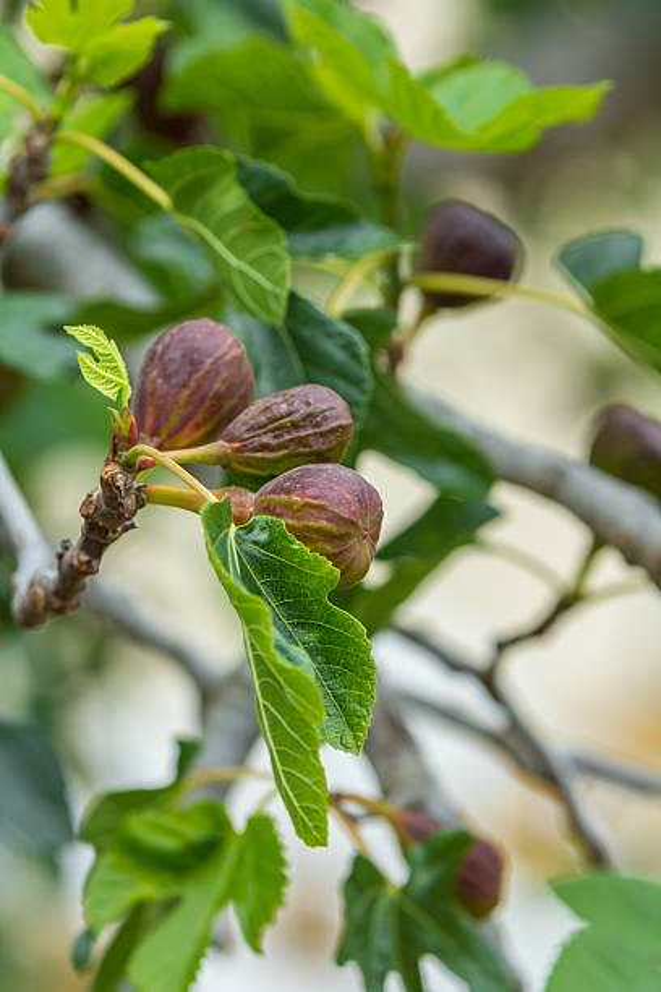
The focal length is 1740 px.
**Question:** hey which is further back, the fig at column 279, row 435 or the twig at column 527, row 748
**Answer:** The twig sits farther back.

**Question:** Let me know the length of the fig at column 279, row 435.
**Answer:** Roughly 5.2 cm.

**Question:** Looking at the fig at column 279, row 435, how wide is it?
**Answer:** It measures about 2.2 cm.

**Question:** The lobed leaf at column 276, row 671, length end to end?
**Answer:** Looks like 9.4 cm.

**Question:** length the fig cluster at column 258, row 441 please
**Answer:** Maybe 8.7 cm.

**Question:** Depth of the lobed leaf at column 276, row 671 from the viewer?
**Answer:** About 45.9 cm.

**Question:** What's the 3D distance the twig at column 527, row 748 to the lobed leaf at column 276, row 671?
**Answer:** approx 42.1 cm

